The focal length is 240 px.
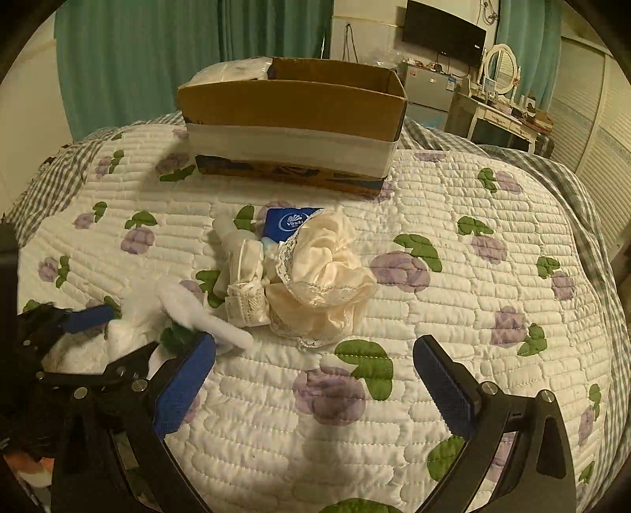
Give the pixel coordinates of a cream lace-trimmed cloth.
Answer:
[323, 272]

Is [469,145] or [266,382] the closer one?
[266,382]

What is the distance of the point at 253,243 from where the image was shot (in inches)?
6.25

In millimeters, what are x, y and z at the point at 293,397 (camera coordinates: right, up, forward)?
(-13, -83, 136)

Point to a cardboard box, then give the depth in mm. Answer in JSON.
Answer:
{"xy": [292, 118], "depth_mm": 184}

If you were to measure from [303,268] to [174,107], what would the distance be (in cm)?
160.6

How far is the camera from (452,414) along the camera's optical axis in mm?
66

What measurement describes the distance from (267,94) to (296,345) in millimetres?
199

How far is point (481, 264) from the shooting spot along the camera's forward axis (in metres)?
0.192

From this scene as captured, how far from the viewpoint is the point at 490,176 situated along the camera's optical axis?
0.243 metres

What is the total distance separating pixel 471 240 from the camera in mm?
209

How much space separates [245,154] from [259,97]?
0.213 ft

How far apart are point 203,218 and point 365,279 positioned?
17.8 centimetres

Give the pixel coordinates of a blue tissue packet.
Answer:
(290, 225)

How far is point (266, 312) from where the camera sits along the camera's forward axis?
14.6cm

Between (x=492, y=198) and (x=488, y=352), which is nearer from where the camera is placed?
(x=488, y=352)

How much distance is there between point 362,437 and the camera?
0.120 m

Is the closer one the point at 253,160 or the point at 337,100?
the point at 337,100

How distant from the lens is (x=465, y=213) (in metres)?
0.231

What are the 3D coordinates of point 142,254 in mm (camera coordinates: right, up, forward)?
(-181, 11, 210)

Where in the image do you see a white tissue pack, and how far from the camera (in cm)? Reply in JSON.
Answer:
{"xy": [233, 71], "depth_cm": 16.3}

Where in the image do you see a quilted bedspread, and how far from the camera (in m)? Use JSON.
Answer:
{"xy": [454, 300], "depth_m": 0.172}
